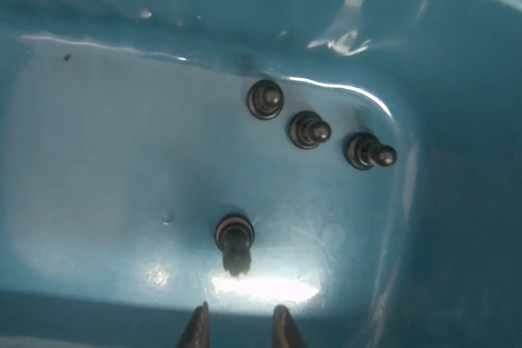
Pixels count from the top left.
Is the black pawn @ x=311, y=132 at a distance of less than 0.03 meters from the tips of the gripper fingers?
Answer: No.
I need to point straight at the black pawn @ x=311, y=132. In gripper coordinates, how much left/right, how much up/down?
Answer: 0.027 meters right; 0.050 meters up.
